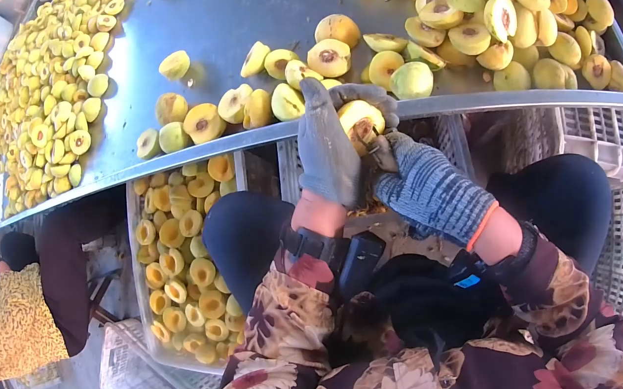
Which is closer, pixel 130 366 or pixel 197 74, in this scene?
pixel 197 74

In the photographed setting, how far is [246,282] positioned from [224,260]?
44 mm

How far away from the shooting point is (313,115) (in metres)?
0.266

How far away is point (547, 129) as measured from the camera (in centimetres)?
43.9

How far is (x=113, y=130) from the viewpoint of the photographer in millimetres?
577

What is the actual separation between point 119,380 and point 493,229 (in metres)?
1.207

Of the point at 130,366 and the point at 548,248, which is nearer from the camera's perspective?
the point at 548,248

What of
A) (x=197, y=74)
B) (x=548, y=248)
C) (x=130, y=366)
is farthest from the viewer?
(x=130, y=366)

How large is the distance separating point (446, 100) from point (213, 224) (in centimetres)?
35.3

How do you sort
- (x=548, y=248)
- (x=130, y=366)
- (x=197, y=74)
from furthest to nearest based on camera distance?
(x=130, y=366), (x=197, y=74), (x=548, y=248)

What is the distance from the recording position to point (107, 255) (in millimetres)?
1064

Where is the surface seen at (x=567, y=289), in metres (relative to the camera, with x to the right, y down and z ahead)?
(0.240, 0.081, 0.197)

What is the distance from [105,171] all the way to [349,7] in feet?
1.988

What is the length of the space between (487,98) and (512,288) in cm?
23.4

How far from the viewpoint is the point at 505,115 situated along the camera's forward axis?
19.54 inches

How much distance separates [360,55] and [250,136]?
216mm

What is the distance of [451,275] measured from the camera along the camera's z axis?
28.2cm

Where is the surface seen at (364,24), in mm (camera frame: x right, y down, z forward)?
(88, -285, 443)

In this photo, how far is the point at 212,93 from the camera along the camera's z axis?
1.649 ft

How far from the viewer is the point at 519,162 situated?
1.975 feet

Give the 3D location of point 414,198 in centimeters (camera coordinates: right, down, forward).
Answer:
(8.9, 0.2, 25.4)

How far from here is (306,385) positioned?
25.7 centimetres
